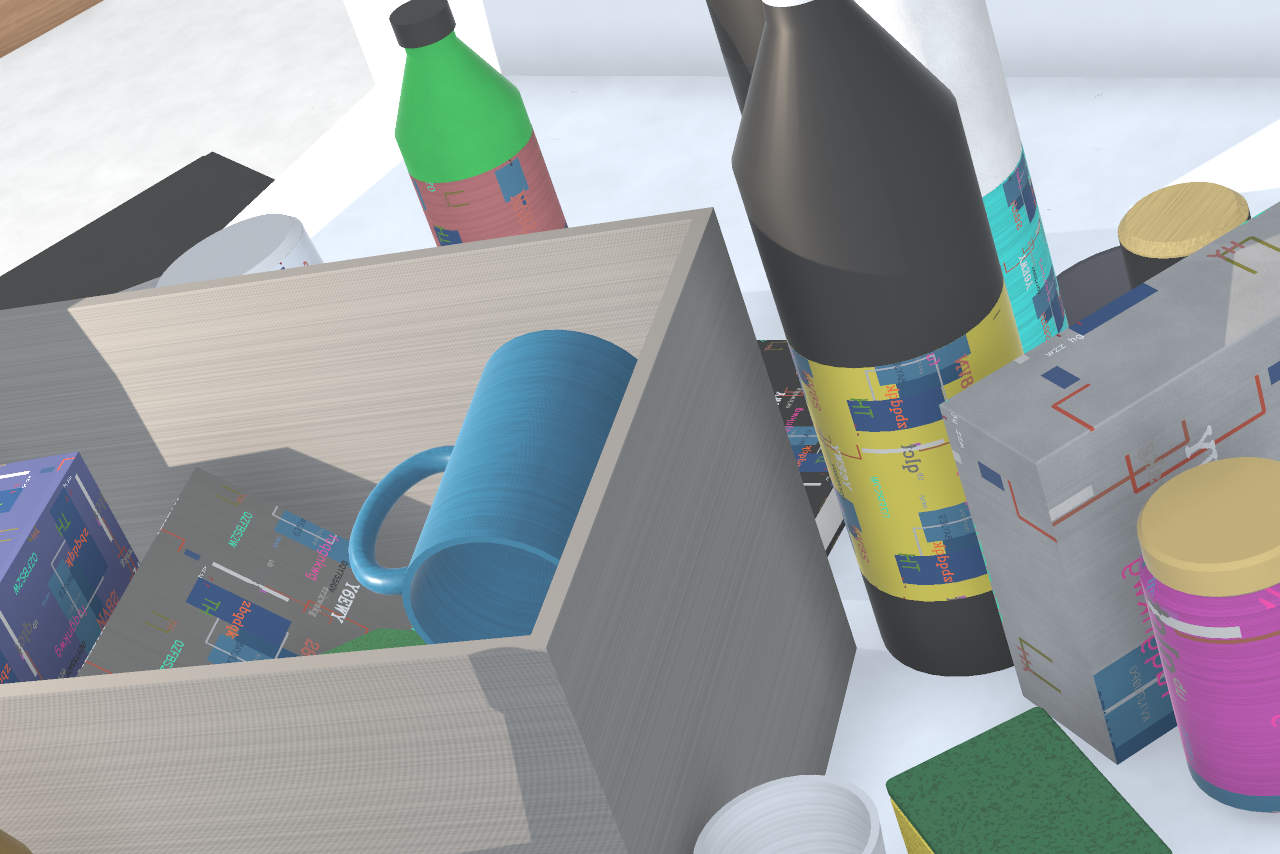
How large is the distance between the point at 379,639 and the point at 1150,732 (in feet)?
0.982

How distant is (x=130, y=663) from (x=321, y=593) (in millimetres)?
96

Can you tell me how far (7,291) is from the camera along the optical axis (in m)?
2.324

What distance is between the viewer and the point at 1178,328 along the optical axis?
106.6 cm

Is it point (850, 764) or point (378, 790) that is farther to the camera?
point (850, 764)

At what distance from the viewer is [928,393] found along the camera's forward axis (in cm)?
109.4

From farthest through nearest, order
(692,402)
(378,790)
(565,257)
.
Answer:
1. (565,257)
2. (692,402)
3. (378,790)

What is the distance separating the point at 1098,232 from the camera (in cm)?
142.3

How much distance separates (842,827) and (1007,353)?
0.216 m

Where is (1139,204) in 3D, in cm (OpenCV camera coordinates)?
(20.4, -9.1, 117.0)

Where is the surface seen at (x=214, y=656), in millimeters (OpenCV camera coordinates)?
(-165, 89, 1112)

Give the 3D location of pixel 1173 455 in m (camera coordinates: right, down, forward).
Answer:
(0.196, 0.010, 1.054)

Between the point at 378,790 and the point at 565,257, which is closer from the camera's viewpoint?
the point at 378,790

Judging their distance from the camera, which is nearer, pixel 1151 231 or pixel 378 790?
pixel 378 790

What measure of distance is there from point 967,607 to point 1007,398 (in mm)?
120

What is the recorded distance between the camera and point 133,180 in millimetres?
3601

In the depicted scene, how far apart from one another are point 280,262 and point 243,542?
11.44 inches

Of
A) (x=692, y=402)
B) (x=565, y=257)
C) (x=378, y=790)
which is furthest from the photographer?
(x=565, y=257)

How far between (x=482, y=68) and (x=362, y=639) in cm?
39.1

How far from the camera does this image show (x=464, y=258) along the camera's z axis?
3.685 feet

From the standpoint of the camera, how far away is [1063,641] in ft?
3.553

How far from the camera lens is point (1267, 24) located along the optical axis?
4.857 feet

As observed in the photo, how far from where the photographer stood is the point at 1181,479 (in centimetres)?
103.5
